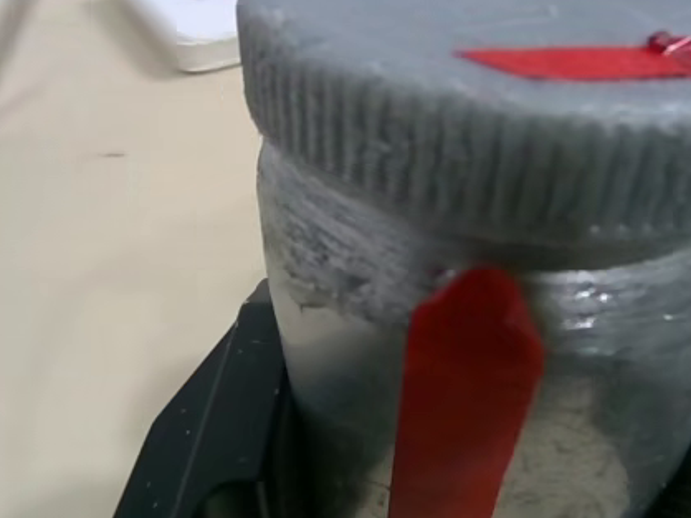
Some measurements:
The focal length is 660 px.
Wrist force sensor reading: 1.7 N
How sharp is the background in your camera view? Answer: Blurry and out of focus.
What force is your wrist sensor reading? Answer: 1.7 N
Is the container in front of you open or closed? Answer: It is closed, with its lid on.
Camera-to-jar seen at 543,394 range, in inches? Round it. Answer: 2 inches.
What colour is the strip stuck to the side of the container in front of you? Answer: The strip on the container's side is red.
